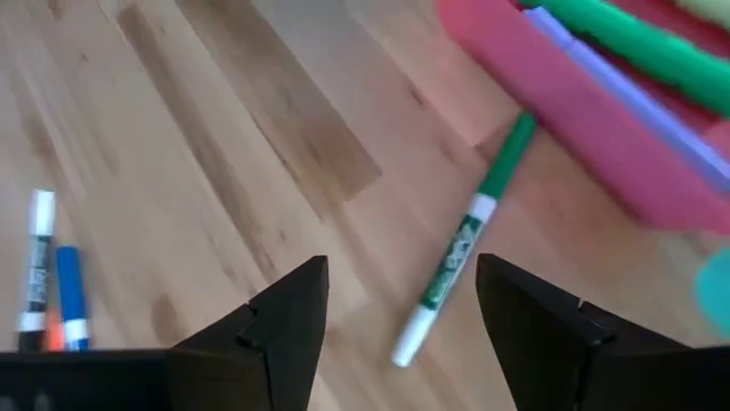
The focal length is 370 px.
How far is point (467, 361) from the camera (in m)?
0.172
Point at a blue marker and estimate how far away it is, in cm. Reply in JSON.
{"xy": [66, 252], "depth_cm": 22.9}
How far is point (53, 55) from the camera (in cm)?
28.0
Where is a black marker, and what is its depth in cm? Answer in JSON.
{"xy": [31, 324], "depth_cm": 22.3}
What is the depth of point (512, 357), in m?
0.085
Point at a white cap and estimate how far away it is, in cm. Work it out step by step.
Position in the image: (424, 315)
Edge pixels: (397, 364), (428, 308)
Apparent size = √((428 - 397)² + (364 - 308)²) = 64 px
Physical size ≈ 3.0 cm
Distance = focal length · physical size / apparent size = 370 · 3.0 / 64 = 17.3 cm
